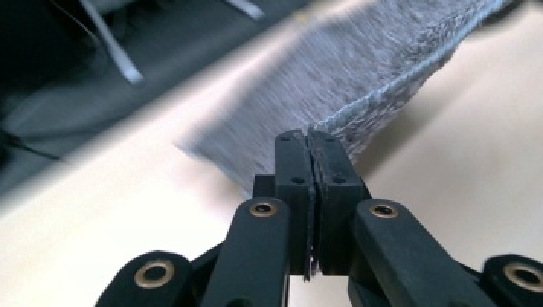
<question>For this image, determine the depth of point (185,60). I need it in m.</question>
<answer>1.67 metres</answer>
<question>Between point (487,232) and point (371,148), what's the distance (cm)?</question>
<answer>12 centimetres</answer>
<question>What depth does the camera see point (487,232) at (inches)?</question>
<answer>10 inches</answer>
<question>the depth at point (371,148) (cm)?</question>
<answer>33 centimetres</answer>
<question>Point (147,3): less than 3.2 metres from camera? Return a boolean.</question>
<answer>true</answer>
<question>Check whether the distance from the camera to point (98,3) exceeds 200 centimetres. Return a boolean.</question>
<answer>false</answer>
